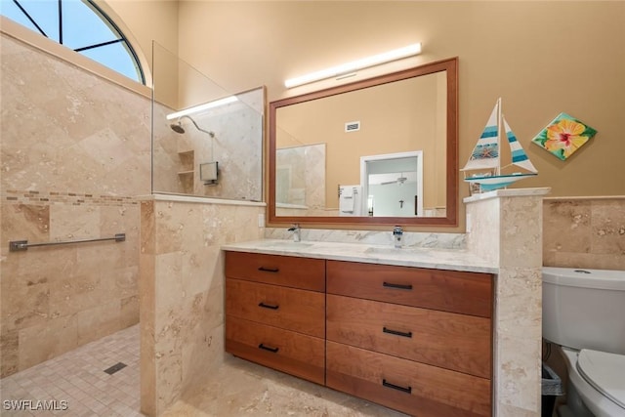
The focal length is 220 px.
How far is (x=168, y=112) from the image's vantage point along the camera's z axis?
2.05 meters

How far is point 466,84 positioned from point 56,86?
2.87m

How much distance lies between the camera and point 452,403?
1002mm

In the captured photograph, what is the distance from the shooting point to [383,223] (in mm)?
1631

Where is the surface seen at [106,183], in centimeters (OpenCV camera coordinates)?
(-177, -22, 193)

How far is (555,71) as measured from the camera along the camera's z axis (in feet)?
4.14

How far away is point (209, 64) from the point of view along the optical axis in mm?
2369

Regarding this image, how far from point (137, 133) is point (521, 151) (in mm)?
2970

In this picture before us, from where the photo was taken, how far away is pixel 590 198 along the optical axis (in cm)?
119

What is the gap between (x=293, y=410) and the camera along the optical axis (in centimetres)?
118

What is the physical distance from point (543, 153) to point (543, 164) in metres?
0.06

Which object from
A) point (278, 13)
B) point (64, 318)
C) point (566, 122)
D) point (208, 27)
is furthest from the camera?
point (208, 27)

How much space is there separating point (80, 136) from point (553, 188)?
3.26 m

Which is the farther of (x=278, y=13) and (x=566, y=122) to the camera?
(x=278, y=13)

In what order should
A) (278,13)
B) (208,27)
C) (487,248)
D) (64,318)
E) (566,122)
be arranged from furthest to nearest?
(208,27)
(278,13)
(64,318)
(566,122)
(487,248)

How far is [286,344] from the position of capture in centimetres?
135

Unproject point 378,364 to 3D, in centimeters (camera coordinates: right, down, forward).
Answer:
(33, 79, 113)

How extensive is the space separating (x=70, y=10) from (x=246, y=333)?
2991 mm

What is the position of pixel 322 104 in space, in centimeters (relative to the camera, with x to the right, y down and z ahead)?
(8, -85, 185)

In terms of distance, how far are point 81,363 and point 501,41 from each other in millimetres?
3467

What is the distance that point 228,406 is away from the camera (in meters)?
1.22

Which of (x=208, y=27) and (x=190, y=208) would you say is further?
(x=208, y=27)

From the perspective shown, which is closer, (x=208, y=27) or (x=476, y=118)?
(x=476, y=118)
